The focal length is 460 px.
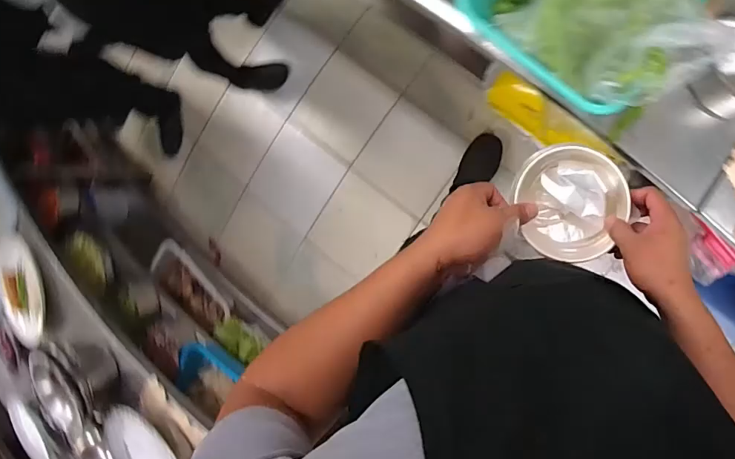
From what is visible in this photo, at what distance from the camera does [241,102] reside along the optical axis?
65.34 inches

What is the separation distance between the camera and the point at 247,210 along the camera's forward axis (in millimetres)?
1685

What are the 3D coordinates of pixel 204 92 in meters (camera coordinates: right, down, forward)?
(-0.679, -0.508, 1.679)

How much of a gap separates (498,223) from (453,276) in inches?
3.26

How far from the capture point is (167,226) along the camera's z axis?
1781 mm

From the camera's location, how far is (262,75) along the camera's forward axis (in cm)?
164.5

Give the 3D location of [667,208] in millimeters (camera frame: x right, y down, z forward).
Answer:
(332, -21, 432)

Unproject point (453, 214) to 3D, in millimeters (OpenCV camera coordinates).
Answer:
(89, -16, 468)

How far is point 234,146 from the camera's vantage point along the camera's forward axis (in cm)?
166.0

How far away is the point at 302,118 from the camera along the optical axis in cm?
163.5

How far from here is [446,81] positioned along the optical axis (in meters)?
1.428

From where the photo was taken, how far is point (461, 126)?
4.680ft

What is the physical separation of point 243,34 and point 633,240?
1.552 m

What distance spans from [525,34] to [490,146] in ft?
2.885

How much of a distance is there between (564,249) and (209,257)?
1.531 m

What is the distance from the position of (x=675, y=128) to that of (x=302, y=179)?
1257 millimetres

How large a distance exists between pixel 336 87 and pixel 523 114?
75.7 centimetres

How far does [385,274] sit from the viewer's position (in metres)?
0.462
